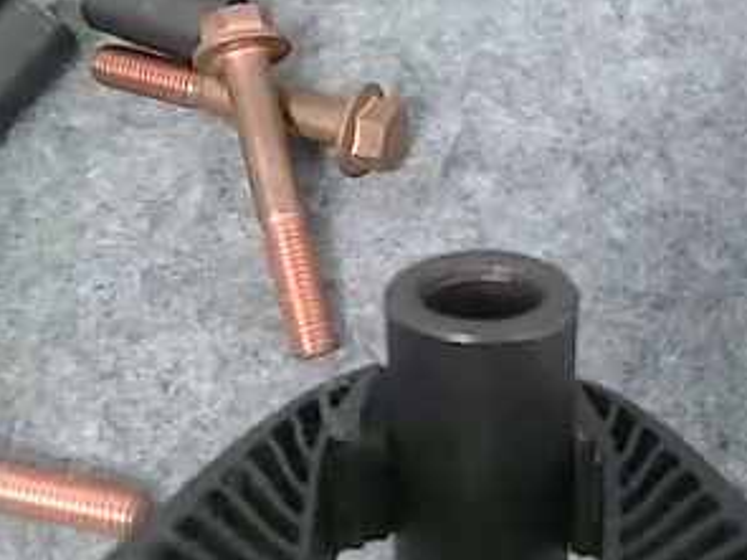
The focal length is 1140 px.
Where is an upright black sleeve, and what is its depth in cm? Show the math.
Location: (479, 330)
Endpoints: (383, 442), (572, 448)
Size in pixels = √((572 − 383)² + (448 − 442)²) = 189 px
Actual size ≈ 2.1 cm
Depth = focal length × actual size ÷ size in pixels = 1140 × 2.1 ÷ 189 = 12.7 cm
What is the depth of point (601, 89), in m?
0.258
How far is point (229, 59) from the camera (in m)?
0.242
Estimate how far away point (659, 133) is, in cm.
25.2
